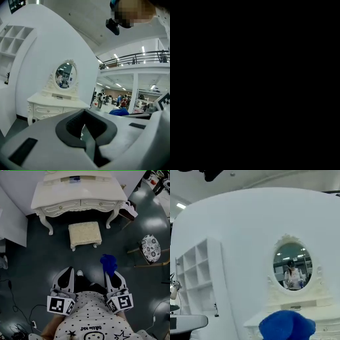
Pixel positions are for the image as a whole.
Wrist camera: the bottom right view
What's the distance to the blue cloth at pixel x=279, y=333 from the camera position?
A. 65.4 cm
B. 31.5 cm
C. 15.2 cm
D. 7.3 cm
D
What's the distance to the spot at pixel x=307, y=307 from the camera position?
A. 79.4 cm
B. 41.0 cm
A
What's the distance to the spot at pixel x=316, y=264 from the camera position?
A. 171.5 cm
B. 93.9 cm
B
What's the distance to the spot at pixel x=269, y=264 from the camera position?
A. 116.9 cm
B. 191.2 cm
A
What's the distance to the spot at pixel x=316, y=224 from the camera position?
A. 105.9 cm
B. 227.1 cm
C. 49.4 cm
A
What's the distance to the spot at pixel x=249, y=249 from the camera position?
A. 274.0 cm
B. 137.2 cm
B
